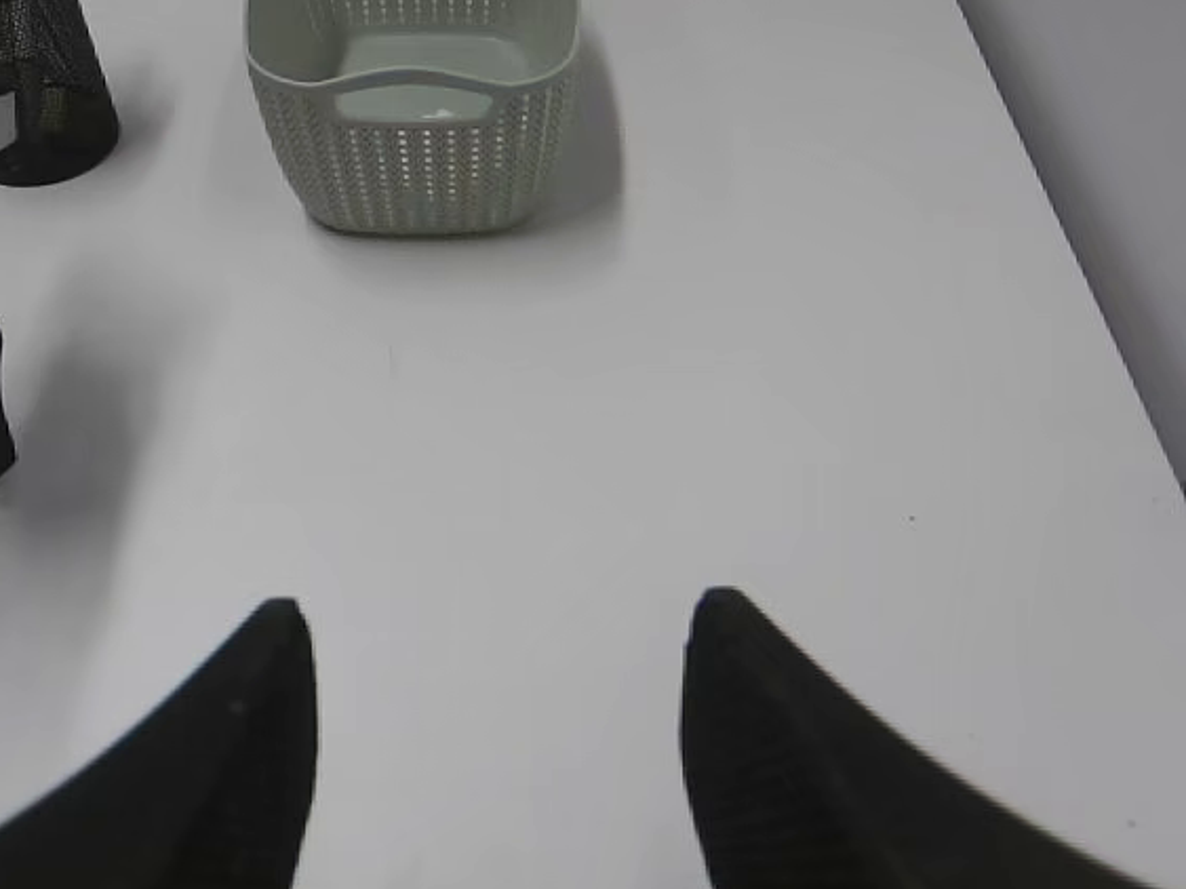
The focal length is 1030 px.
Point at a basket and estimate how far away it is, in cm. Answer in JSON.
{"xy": [462, 129], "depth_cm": 43.2}
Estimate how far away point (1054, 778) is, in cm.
33.1
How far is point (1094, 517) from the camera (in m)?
0.393
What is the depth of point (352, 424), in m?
0.419
